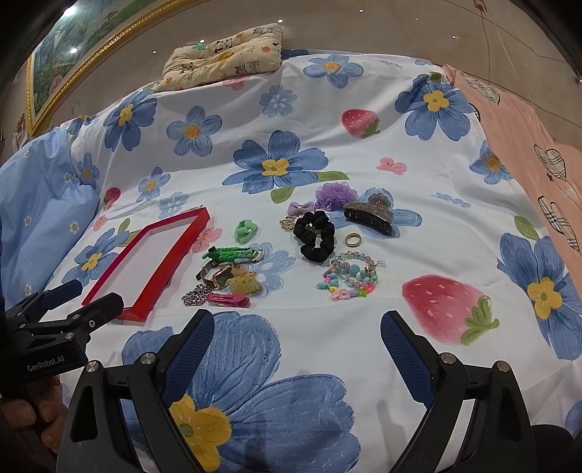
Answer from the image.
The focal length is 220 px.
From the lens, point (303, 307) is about 24.5 centimeters away.
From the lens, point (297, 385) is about 16.8 centimeters away.
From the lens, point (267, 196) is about 47.5 centimeters away.
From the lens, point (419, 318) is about 19.6 centimeters away.
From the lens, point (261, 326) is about 21.5 centimeters away.
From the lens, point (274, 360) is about 19.0 centimeters away.
